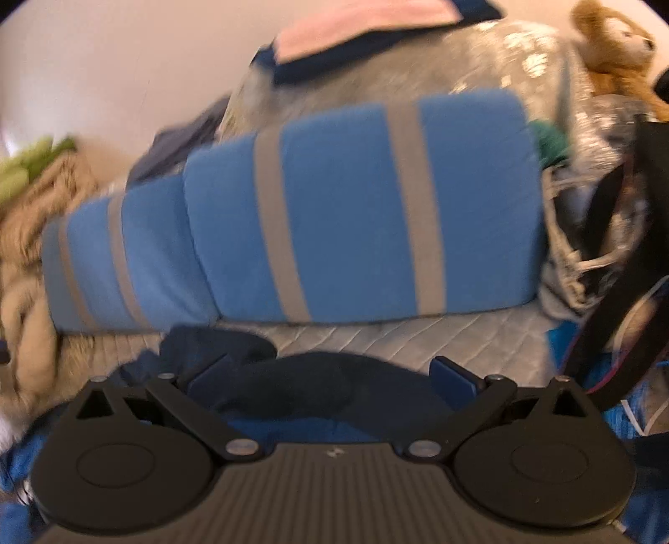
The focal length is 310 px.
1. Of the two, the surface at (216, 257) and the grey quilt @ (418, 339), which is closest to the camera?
the grey quilt @ (418, 339)
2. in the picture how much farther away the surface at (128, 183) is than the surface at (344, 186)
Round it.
roughly 18cm
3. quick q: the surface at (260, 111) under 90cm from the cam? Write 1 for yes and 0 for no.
1
